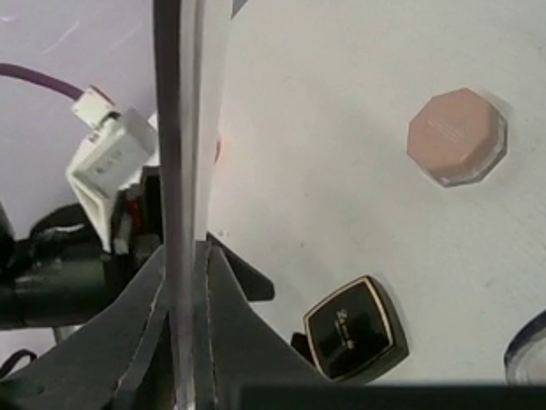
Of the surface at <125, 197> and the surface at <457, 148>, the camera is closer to the surface at <125, 197>.
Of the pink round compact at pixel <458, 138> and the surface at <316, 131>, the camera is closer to the pink round compact at pixel <458, 138>.
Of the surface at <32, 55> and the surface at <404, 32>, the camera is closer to the surface at <404, 32>.
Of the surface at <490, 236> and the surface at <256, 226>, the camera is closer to the surface at <490, 236>.
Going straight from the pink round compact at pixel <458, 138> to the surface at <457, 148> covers 0.3 inches.
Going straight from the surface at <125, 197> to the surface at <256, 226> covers 9.5 inches.
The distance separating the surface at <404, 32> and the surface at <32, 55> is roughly 16.7 inches.
